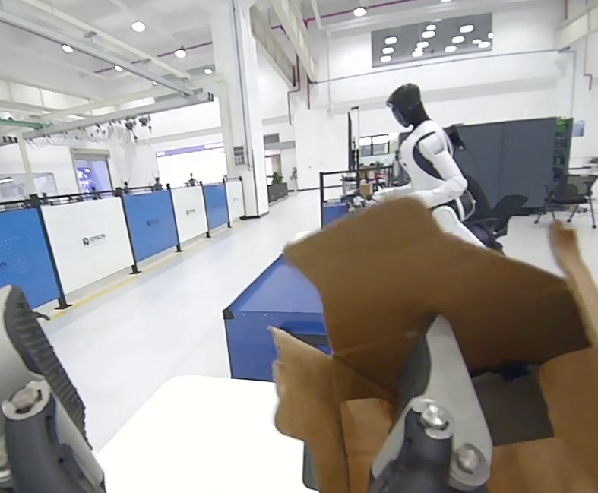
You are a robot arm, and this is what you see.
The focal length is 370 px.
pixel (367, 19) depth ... 7.74 metres
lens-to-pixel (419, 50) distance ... 7.80 metres
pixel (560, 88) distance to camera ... 7.52 metres
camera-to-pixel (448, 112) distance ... 7.77 metres
